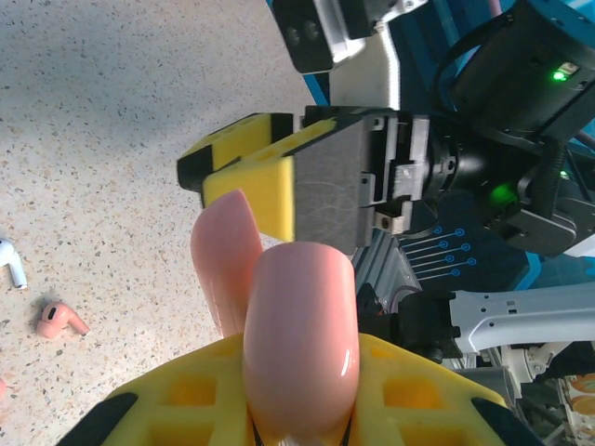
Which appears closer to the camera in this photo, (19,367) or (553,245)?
(19,367)

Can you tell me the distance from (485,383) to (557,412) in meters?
3.738

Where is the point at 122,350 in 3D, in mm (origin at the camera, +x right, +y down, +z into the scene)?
(-129, 94, 264)

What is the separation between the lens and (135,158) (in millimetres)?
317

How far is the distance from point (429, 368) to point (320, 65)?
16.3cm

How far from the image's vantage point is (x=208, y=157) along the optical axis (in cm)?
19.6

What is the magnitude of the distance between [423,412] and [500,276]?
78.7 centimetres

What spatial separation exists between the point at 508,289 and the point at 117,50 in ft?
2.567

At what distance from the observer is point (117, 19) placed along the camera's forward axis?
34.1cm

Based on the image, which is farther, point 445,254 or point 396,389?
point 445,254

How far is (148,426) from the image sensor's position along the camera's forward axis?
55mm

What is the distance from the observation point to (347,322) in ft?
0.212

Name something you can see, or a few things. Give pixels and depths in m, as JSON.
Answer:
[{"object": "pink case", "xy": [299, 335], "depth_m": 0.059}]

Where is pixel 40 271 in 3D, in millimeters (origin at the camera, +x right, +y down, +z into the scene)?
(-169, 32, 235)

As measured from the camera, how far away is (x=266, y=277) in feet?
0.223

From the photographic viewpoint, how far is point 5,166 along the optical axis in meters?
0.235

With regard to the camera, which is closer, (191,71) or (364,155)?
(364,155)

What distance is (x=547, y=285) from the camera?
70.2 centimetres
